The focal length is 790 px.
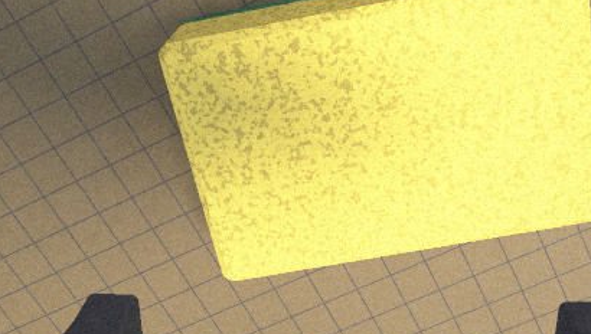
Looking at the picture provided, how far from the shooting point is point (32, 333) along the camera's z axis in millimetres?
266

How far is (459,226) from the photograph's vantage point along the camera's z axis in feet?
0.677

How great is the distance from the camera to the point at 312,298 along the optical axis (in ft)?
0.837

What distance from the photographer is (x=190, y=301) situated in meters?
0.258

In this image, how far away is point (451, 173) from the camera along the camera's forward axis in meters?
0.201

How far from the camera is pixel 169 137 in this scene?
23.6 cm

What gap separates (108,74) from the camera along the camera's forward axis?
9.06 inches

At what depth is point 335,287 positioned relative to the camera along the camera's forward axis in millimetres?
253
